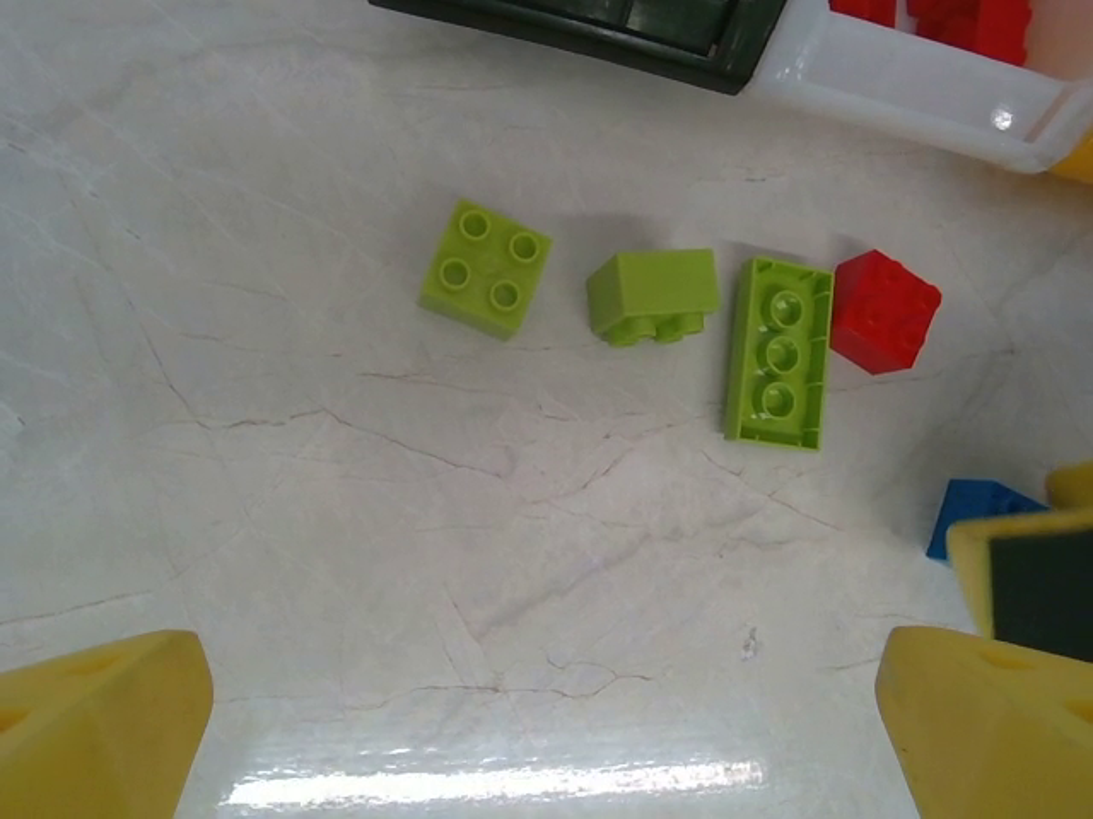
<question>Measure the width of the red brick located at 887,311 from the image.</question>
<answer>3.5 centimetres.</answer>
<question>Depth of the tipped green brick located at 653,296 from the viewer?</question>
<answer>19.9 centimetres.</answer>
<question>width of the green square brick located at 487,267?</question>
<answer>3.1 centimetres.</answer>
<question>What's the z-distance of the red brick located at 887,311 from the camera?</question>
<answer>23.0 centimetres.</answer>
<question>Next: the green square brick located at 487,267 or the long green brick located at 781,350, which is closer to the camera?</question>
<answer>The green square brick.</answer>
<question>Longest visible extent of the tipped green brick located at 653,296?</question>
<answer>4.3 centimetres.</answer>
